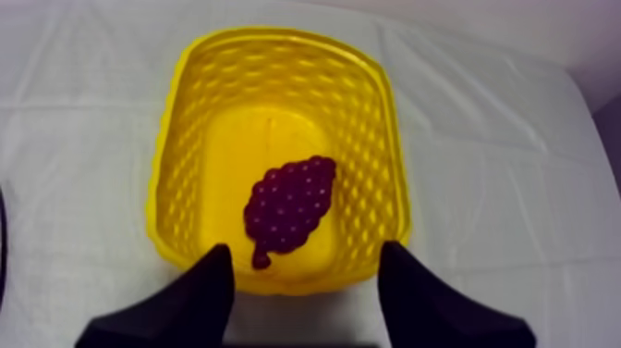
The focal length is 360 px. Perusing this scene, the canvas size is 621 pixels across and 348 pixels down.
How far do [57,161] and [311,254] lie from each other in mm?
276

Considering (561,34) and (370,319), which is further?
(561,34)

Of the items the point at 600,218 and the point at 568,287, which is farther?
the point at 600,218

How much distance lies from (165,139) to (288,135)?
16.3cm

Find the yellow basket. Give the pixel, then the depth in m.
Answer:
[179, 139], 0.259 m

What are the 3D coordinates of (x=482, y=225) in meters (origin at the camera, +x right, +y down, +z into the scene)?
(0.190, 0.059, 0.388)

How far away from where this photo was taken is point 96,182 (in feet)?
0.98

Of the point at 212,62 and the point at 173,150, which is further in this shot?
the point at 212,62

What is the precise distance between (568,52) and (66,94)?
847 mm

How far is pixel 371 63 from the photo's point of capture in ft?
1.01

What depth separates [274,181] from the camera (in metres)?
0.31

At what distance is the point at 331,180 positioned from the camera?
1.064 feet

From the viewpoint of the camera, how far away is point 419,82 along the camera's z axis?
0.46 meters

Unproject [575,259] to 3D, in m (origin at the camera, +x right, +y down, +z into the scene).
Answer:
(0.362, 0.120, 0.408)

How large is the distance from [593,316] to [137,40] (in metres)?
0.72

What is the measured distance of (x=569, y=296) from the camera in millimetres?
381

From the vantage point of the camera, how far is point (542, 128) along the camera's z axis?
1.629ft

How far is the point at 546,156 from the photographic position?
1.546 feet
